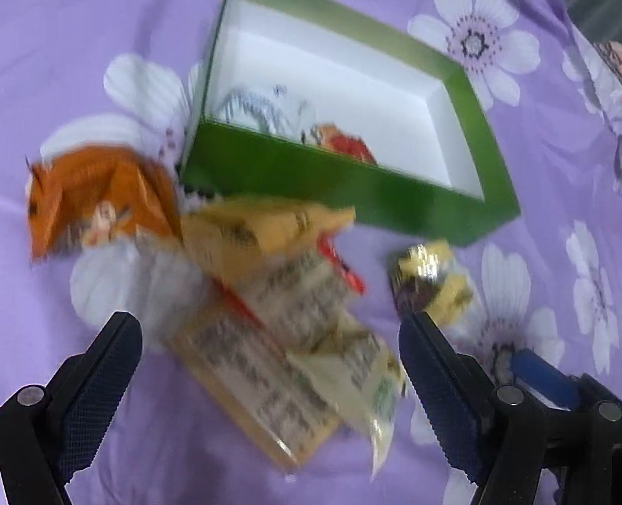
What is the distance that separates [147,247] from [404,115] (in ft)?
1.016

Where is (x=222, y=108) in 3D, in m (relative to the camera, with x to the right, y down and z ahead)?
(-0.058, -0.096, 0.239)

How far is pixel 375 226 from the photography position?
0.305 meters

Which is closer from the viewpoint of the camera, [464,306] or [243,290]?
[243,290]

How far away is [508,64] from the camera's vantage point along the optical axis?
1.746 ft

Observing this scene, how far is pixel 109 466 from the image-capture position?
6.05 inches

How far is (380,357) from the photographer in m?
0.227

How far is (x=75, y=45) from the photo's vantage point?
0.761ft

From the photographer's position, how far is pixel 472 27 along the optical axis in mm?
503

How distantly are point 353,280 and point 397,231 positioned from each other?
0.222 ft

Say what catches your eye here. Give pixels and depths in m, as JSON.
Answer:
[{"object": "orange packet", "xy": [101, 196], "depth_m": 0.182}]

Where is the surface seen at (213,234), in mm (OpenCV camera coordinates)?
(-48, -9, 188)

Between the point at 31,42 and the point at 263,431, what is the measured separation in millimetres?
324

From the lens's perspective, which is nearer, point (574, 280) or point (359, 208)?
point (359, 208)

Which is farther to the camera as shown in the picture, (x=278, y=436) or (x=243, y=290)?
(x=243, y=290)

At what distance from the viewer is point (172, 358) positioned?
0.643 feet

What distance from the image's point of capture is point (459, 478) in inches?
9.55

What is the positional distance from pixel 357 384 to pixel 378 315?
91 mm
